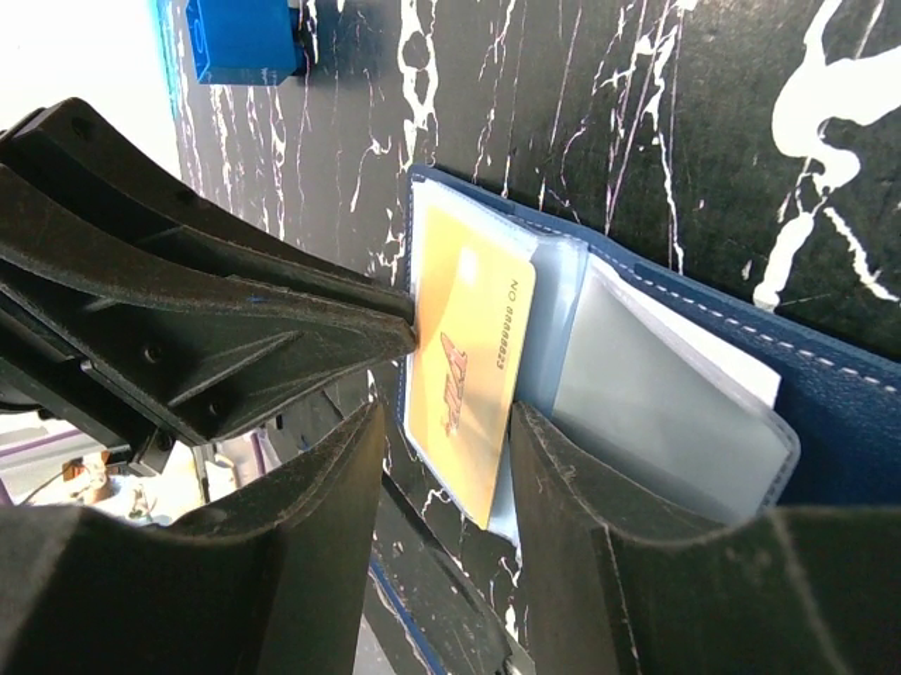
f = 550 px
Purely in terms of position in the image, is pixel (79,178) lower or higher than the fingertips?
Higher.
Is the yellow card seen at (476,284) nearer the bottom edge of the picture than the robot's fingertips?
No.
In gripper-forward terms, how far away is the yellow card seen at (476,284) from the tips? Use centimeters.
Approx. 2.6 centimeters.
